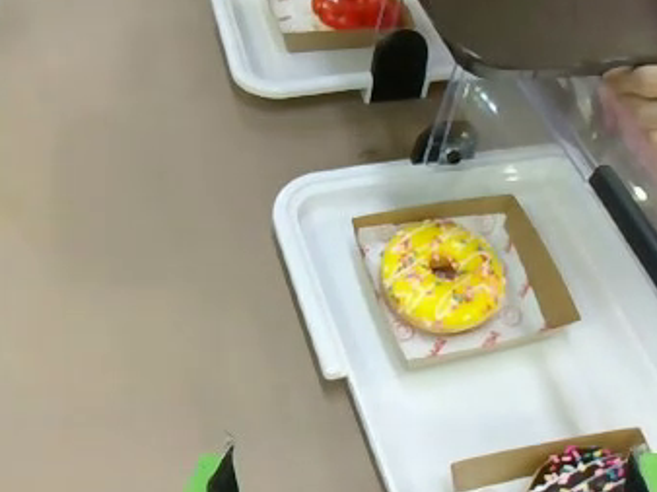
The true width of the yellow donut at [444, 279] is four inches.
